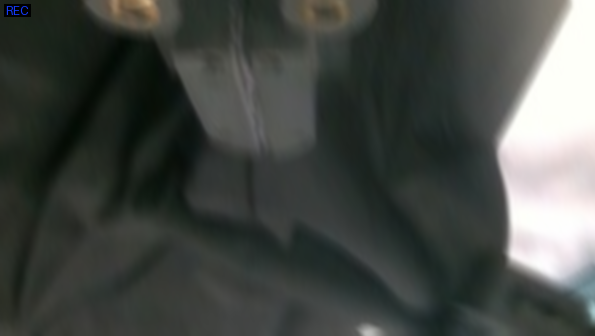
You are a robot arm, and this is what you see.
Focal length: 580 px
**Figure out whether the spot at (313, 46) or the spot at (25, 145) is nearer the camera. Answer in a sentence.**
I'd say the spot at (313, 46).

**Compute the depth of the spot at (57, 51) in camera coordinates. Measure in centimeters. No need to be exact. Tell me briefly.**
About 17 cm.

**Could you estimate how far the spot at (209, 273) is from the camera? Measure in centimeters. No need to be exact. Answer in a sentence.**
The camera is 24 cm from the spot at (209, 273).

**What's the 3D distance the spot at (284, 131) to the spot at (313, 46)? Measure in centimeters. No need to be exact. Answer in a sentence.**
They're about 3 cm apart.

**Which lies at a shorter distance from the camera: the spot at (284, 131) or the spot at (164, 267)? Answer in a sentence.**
The spot at (284, 131) is closer to the camera.

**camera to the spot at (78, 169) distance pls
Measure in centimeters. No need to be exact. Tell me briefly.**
Somewhere near 17 cm.

